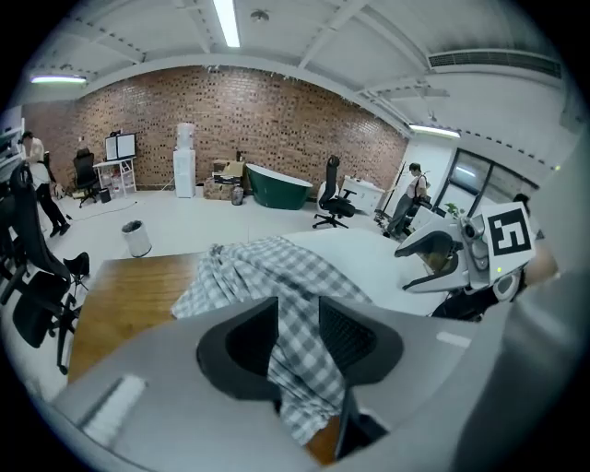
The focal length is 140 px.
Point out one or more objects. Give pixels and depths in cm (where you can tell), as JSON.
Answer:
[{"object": "green tub", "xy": [276, 183], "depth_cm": 231.0}, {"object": "checked cloth", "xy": [276, 276]}]

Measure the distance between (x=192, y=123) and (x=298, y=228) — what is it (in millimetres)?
2819

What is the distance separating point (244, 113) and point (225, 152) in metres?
0.834

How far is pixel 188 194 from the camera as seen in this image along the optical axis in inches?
85.02

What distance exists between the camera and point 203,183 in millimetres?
2323

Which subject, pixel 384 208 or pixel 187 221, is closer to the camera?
pixel 187 221

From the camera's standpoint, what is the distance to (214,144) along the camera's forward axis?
7.100 feet

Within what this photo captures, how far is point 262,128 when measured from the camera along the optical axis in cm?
229.2

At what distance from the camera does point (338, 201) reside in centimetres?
219.4

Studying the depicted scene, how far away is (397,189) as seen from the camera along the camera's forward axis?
373.4cm

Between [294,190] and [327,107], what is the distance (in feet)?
6.690

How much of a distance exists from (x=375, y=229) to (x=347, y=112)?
278.8 cm

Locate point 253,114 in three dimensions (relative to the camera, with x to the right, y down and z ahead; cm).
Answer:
(-87.3, -224.2, 209.4)

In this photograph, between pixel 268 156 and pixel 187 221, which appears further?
pixel 268 156

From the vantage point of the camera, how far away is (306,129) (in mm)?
2523

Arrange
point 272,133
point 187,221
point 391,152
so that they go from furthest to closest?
point 391,152 → point 272,133 → point 187,221

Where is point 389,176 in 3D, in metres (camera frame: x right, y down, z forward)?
(2.834, -1.778, 3.759)

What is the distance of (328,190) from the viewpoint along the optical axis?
7.291 ft
